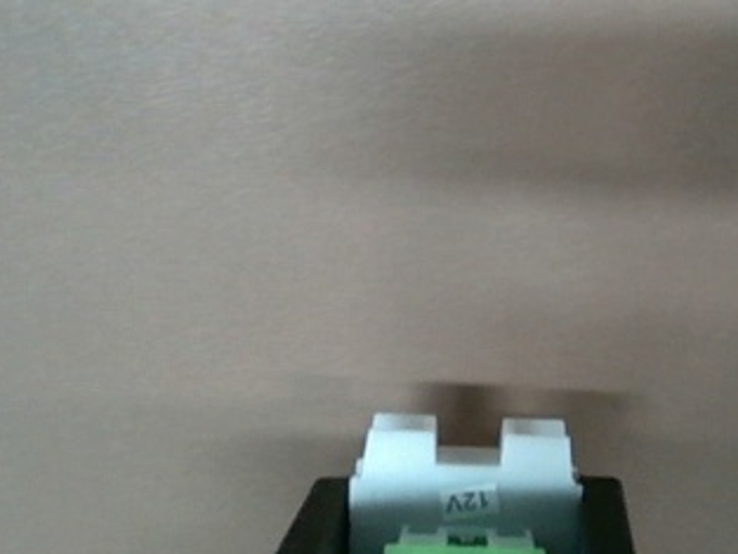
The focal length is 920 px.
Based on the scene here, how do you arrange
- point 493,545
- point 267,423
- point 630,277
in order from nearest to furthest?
point 493,545, point 630,277, point 267,423

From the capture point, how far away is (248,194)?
176 mm

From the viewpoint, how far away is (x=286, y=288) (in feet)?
0.585

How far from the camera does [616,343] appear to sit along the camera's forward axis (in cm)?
16.6

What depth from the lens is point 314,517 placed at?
15.1 centimetres

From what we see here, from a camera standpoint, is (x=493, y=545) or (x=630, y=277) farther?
(x=630, y=277)

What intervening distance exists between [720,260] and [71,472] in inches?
5.31

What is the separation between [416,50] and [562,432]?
0.071m

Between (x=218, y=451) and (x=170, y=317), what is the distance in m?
0.028

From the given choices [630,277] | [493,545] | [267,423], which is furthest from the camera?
[267,423]

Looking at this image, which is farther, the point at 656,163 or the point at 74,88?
the point at 74,88

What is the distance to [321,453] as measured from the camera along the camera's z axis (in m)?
0.185

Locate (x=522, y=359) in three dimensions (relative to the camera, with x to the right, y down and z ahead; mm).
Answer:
(29, 15, 171)

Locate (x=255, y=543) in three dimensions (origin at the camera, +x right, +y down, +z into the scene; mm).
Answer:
(-22, 53, 193)

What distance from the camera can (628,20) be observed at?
15.2 centimetres

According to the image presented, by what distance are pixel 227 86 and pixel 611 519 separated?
10.2 centimetres

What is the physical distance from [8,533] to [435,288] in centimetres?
10.4

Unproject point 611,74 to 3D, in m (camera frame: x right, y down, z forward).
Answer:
(0.043, -0.036, 0.155)

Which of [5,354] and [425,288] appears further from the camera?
[5,354]

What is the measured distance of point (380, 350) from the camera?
0.177 meters

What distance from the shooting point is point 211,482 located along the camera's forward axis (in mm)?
192

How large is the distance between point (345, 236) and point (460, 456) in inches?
1.88

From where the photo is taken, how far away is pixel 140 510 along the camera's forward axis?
19.7cm
